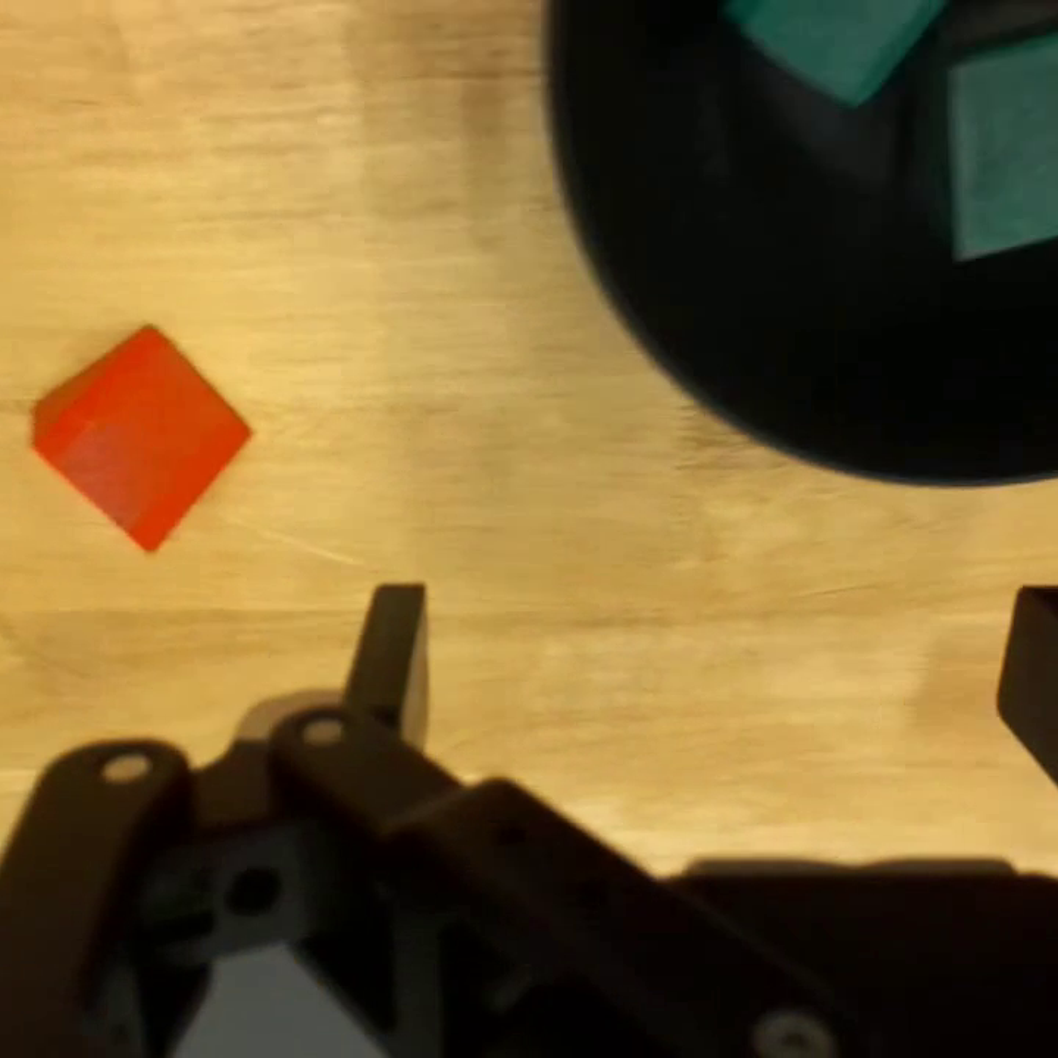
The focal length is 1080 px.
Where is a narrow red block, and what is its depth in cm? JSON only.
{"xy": [140, 431], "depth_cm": 27.2}
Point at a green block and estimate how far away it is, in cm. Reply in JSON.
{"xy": [1029, 75], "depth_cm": 19.9}
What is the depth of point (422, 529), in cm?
31.7
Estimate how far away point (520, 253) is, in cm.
26.4
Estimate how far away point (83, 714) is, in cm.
37.1
